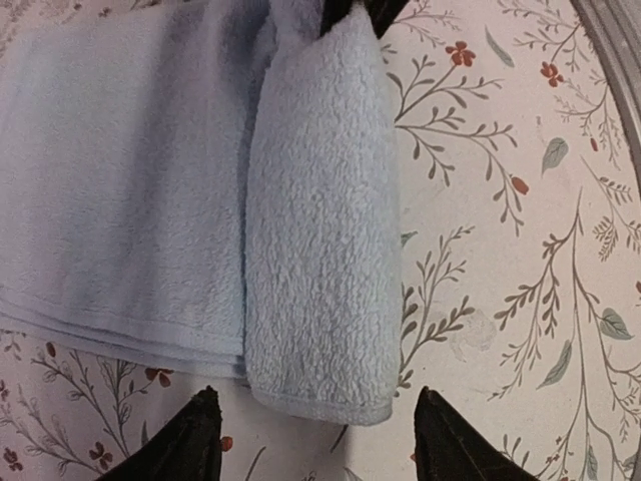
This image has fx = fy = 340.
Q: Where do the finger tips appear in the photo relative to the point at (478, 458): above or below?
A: Above.
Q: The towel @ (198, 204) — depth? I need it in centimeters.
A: 14.0 centimetres.
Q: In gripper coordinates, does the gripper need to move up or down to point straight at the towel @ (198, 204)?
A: Up.
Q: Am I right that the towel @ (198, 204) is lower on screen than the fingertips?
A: No.
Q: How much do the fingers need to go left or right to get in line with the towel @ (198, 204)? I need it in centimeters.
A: 5.2 centimetres to the left.
